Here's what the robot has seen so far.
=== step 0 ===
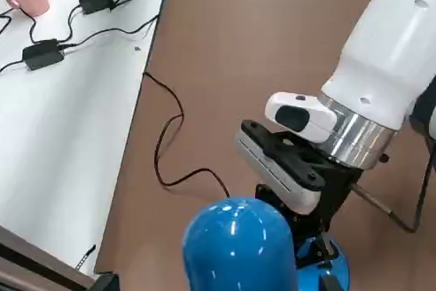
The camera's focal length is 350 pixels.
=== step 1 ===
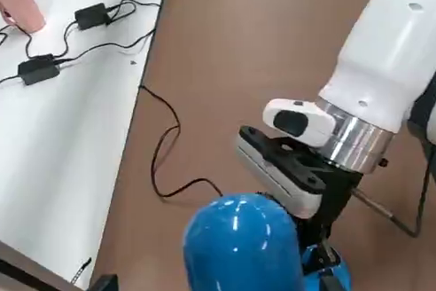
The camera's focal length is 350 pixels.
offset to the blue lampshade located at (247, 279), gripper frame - Right 1.2 cm, up 0.6 cm and back 1.1 cm.
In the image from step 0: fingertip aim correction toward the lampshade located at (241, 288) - Right 0.9 cm and down 0.1 cm.
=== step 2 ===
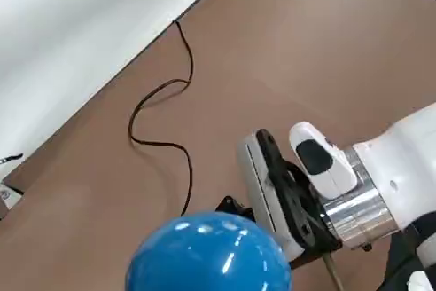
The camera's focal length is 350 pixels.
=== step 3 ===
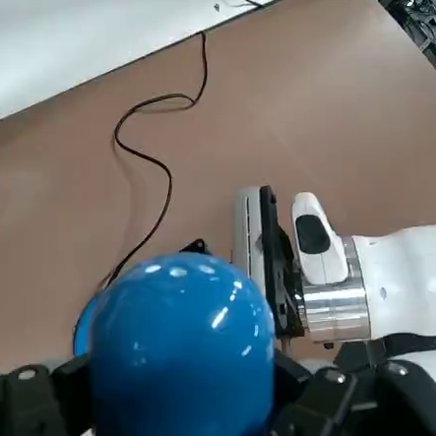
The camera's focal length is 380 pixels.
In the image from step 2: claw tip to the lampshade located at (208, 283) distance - 5.4 cm.
